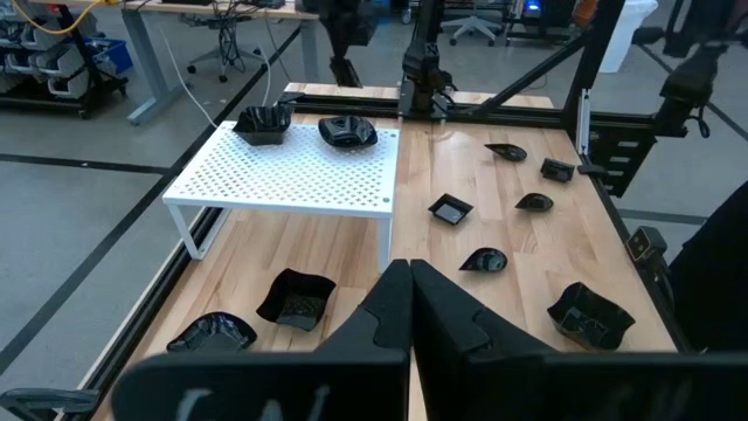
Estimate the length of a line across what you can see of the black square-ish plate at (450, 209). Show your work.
Actual size ≈ 5.9 cm
Edge pixels: (436, 202), (464, 216)
Size in pixels = √((464 − 436)² + (216 − 202)²) = 31 px
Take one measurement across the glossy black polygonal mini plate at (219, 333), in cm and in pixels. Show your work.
Actual size ≈ 9.2 cm
Edge pixels: (182, 332), (255, 332)
Size in pixels = 255 − 182 = 73 px
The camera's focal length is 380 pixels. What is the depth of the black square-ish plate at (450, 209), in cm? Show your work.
Depth = focal length × actual size / size in pixels = 380 × 5.9 / 31 = 72.3 cm
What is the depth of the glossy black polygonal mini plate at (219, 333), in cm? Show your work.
Depth = focal length × actual size / size in pixels = 380 × 9.2 / 73 = 47.9 cm
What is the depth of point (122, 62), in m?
2.963
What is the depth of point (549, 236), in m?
0.667
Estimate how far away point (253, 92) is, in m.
2.925
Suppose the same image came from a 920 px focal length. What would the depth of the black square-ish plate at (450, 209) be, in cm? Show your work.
Depth = focal length × actual size / size in pixels = 920 × 5.9 / 31 = 175.1 cm
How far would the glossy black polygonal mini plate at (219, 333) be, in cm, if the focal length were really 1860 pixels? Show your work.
Depth = focal length × actual size / size in pixels = 1860 × 9.2 / 73 = 234.4 cm
